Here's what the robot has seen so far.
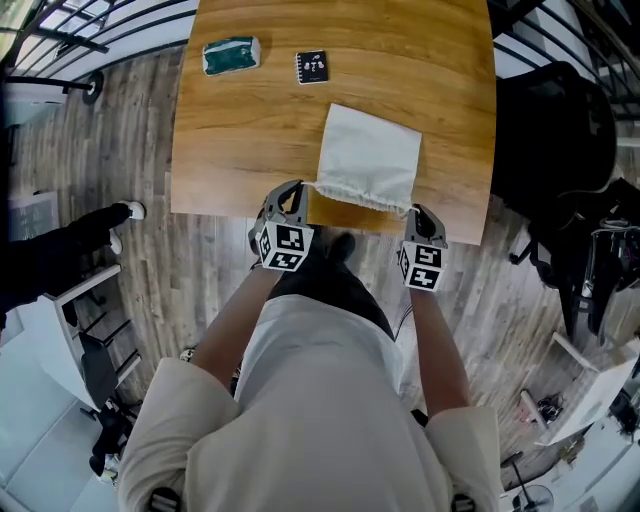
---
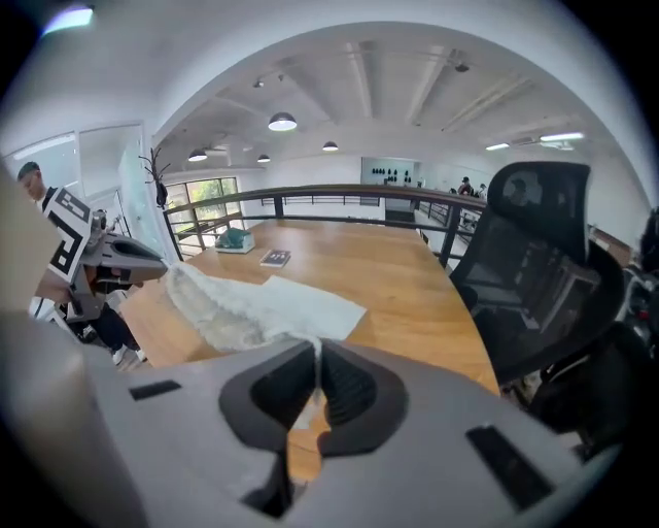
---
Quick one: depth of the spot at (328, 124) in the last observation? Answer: 449 cm.
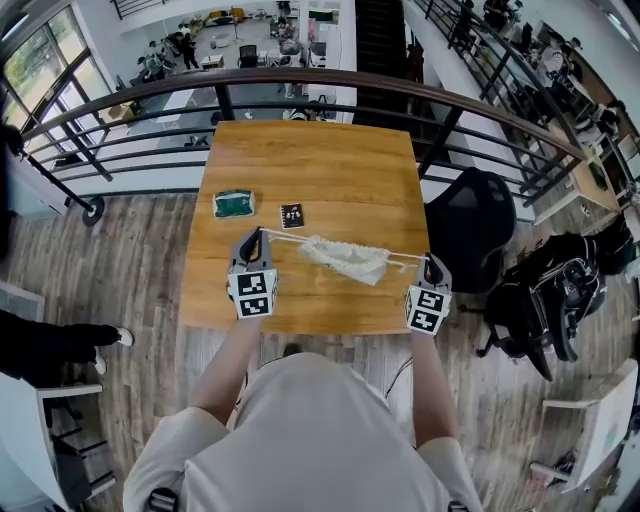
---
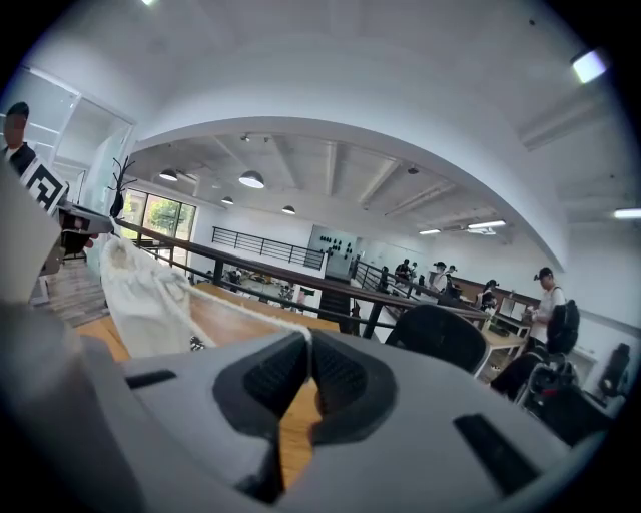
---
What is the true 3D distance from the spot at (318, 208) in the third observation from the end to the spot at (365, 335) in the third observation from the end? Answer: 678 cm.
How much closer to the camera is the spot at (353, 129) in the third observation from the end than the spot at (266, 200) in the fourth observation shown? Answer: 160 cm.
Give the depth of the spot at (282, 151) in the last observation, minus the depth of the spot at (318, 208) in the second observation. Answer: -304 cm.
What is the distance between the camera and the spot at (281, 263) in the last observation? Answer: 645 cm.
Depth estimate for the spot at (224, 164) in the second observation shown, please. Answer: 474 cm.
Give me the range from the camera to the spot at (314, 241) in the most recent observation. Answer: 624 cm.
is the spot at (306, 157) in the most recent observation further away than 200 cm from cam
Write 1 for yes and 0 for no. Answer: 1
